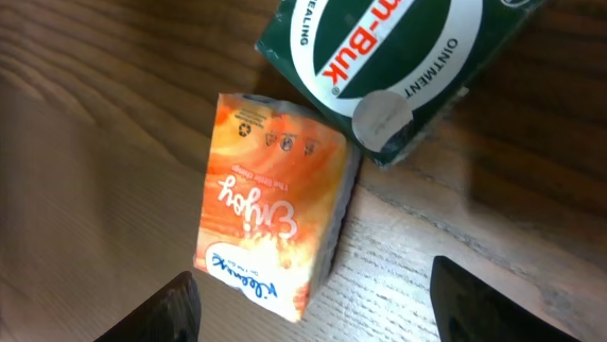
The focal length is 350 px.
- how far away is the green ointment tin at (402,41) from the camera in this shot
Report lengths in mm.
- 94 mm
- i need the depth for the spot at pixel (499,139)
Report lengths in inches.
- 4.2 in
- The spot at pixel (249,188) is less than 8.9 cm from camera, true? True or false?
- false
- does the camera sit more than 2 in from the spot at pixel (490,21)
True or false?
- true
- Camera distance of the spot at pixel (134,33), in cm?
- 18.2 cm
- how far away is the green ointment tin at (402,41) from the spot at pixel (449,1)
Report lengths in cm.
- 1.5 cm
